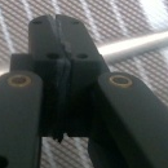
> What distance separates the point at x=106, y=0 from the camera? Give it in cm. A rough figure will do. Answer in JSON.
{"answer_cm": 13}
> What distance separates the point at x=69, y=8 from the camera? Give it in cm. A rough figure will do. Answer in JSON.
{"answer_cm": 13}
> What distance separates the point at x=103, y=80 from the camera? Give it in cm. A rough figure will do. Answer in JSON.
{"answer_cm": 8}
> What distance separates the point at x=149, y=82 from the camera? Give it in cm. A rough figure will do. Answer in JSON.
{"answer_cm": 13}
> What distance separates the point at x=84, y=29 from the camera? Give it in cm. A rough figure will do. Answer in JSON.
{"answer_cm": 10}
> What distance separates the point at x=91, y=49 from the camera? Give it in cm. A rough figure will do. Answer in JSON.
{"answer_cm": 9}
